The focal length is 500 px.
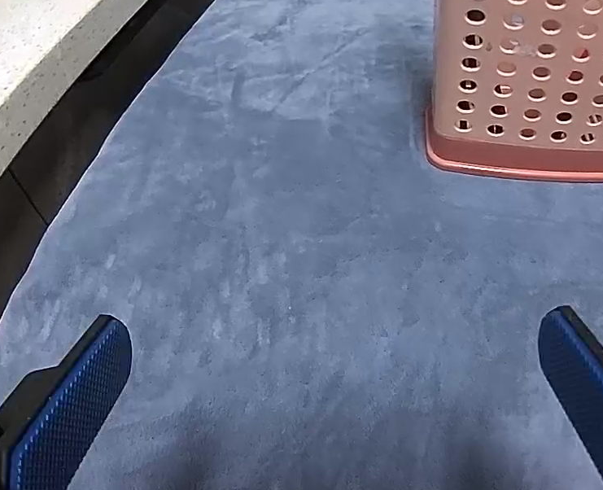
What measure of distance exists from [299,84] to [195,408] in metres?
0.24

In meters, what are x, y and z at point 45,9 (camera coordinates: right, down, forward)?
(-0.250, -0.214, 0.395)

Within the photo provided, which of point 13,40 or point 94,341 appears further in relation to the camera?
point 13,40

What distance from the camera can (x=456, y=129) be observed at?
27.2cm

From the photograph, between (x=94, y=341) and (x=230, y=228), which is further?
(x=230, y=228)

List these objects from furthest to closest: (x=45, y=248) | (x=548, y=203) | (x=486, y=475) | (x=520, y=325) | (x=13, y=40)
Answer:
(x=13, y=40)
(x=45, y=248)
(x=548, y=203)
(x=520, y=325)
(x=486, y=475)

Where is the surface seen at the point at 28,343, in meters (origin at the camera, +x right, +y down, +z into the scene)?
(-0.158, 0.062, 0.257)

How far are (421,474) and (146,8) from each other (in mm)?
475

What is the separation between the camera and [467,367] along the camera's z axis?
0.22 meters

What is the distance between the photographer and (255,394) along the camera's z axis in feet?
0.75

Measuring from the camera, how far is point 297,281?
26.1 centimetres

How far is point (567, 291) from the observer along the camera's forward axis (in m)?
0.23

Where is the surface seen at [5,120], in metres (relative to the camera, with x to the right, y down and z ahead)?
(-0.217, -0.081, 0.310)

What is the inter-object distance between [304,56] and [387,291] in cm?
21.8

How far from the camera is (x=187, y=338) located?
249mm

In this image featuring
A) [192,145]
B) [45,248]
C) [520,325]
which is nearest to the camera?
[520,325]

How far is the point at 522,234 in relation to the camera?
25.8 cm

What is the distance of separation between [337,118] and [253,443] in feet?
0.70

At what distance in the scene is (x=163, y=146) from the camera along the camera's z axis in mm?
337

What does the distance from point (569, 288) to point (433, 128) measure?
0.12 m

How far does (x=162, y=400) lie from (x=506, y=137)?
0.762 feet

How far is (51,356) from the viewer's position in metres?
0.25

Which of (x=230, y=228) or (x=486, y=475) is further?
(x=230, y=228)
